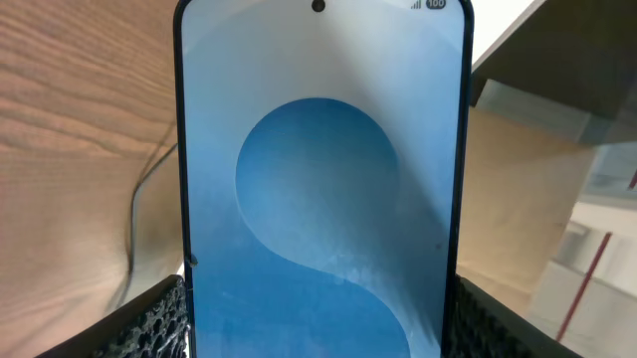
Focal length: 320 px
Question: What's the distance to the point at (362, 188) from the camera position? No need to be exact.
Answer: approx. 9 centimeters

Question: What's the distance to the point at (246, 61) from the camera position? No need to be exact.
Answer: approx. 8 centimeters

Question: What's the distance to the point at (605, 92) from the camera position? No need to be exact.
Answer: approx. 70 centimeters

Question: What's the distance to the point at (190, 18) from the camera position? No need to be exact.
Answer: approx. 8 centimeters

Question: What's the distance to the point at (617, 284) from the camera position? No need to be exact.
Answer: approx. 219 centimeters

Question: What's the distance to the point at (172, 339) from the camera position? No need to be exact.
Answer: approx. 8 centimeters

